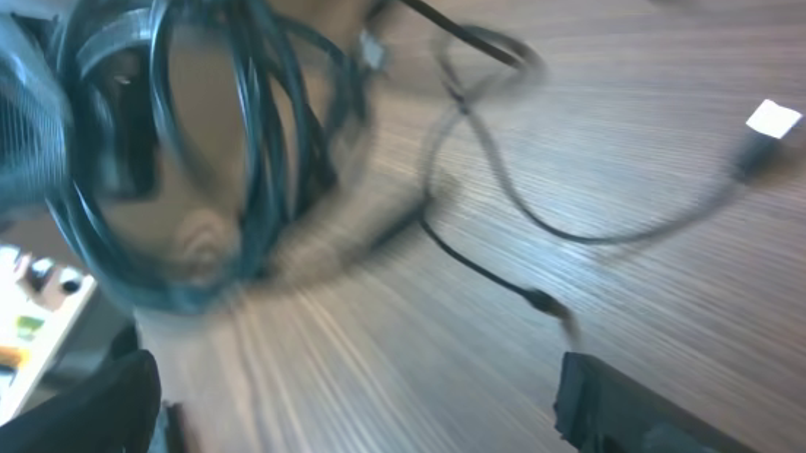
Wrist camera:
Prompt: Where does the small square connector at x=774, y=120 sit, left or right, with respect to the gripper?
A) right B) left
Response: A

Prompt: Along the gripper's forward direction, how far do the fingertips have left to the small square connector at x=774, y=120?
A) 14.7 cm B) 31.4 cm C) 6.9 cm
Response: A

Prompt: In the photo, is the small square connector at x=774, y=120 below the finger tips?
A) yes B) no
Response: B

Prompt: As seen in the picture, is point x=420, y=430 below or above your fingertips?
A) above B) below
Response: B

